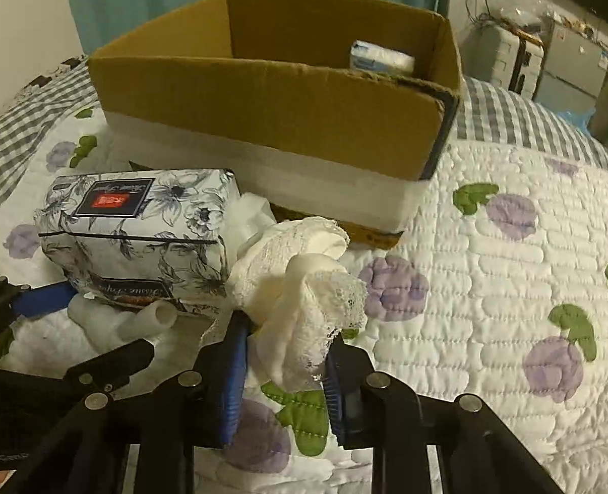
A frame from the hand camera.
Find the depth of pixel (200, 75).

~122 mm

Find the depth of pixel (165, 64).

~121 mm

Find the depth of pixel (95, 250).

~122 mm

Find the depth of pixel (418, 41).

~219 mm

Find the depth of pixel (124, 7).

~595 mm

Find the depth of pixel (261, 176).

~163 mm

the depth at pixel (53, 160)?

~241 mm

